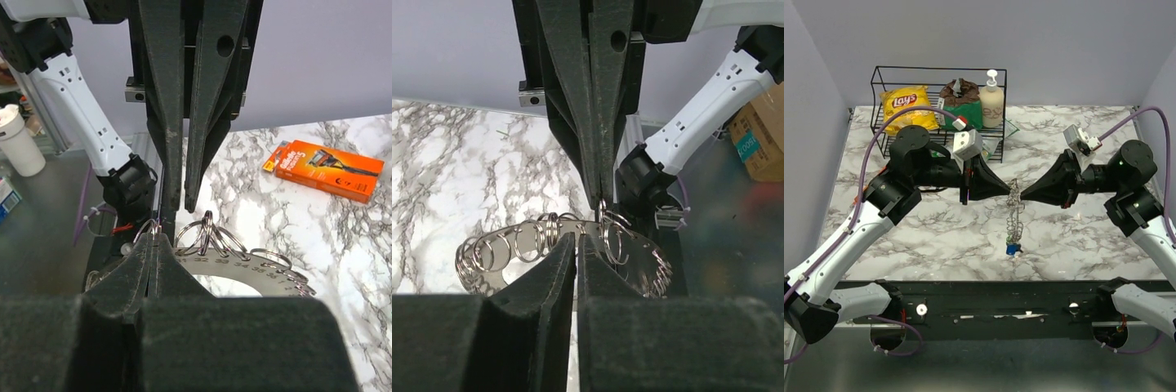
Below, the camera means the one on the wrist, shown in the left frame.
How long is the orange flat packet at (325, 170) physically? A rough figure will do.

8 inches

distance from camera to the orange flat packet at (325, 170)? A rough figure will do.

25 inches

